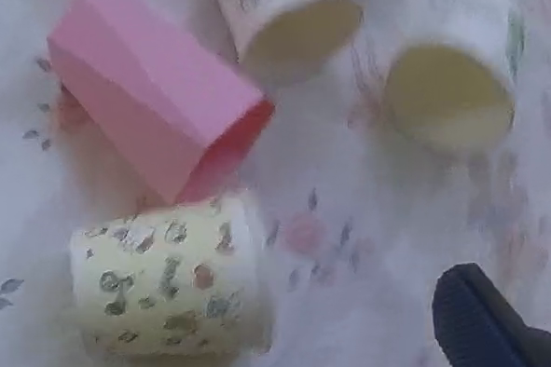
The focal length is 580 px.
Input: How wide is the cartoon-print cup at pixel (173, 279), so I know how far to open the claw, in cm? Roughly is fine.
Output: 8 cm
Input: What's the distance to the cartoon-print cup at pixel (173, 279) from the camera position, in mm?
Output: 216 mm
